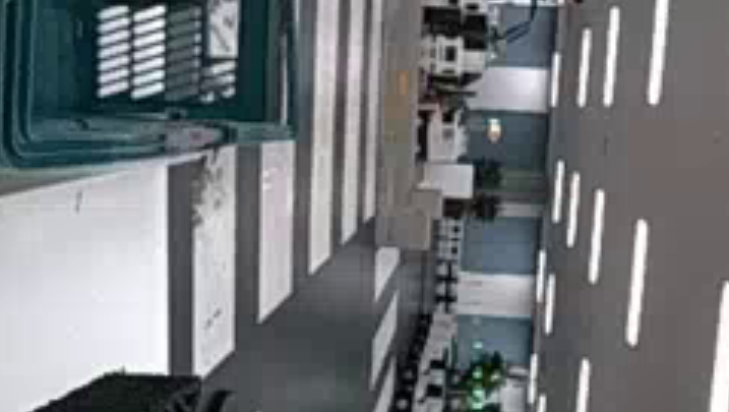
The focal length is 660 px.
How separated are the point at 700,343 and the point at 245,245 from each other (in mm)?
3323

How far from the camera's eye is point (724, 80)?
426.8 cm

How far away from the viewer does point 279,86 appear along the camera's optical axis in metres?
0.476

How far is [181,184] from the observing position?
2414mm

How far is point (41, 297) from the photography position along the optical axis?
491 mm

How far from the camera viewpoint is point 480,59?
376.93 inches

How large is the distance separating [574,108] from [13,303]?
1030.3 centimetres

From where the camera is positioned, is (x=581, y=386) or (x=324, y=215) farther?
(x=581, y=386)

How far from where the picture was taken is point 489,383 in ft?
33.929

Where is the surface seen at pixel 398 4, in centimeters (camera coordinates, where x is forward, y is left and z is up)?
(688.8, -36.7, 211.4)

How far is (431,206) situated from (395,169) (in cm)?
111.6

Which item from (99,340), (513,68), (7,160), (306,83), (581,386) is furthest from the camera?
(513,68)

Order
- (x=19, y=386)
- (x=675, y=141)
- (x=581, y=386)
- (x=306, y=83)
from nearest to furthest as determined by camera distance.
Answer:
(x=19, y=386) → (x=306, y=83) → (x=675, y=141) → (x=581, y=386)

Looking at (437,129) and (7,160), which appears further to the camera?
(437,129)

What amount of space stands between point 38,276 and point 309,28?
11.552ft

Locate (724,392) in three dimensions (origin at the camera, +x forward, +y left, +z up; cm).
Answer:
(395.4, -227.5, -118.3)

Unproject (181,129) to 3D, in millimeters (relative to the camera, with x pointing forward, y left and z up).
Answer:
(327, 86, 37)

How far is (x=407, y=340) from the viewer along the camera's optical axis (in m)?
10.438

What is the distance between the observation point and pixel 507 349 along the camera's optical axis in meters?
11.196

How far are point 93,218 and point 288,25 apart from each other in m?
0.219

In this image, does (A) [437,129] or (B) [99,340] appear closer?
(B) [99,340]

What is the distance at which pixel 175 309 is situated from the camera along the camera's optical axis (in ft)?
7.994

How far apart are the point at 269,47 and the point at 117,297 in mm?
262
